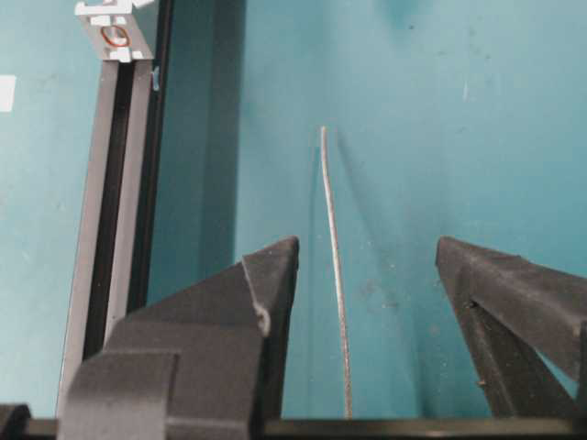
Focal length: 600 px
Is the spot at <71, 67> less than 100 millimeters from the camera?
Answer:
No
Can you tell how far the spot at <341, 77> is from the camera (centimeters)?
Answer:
25.6 centimeters
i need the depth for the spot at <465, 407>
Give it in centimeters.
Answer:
20.9 centimeters
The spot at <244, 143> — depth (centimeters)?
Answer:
24.8 centimeters
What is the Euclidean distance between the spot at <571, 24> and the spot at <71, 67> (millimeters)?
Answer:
220 millimeters
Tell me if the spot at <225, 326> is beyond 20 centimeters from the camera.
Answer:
No
